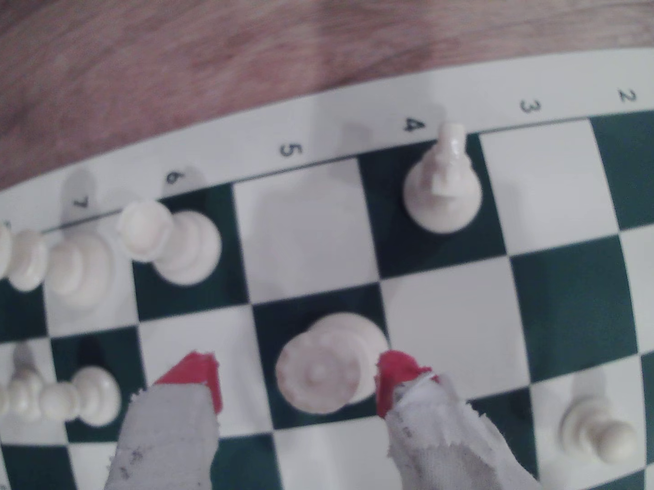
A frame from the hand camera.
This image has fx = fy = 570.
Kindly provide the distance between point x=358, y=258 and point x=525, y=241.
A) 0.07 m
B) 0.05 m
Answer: B
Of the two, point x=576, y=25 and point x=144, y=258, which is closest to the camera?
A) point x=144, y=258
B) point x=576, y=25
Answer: A
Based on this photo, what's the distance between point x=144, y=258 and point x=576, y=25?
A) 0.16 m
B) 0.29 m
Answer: A
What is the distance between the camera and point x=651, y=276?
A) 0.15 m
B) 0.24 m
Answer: A
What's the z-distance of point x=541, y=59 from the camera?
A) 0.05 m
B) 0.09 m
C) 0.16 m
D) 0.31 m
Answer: C
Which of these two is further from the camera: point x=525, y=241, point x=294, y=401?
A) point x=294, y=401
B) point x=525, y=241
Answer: B
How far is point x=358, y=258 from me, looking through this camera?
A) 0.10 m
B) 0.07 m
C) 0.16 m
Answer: C
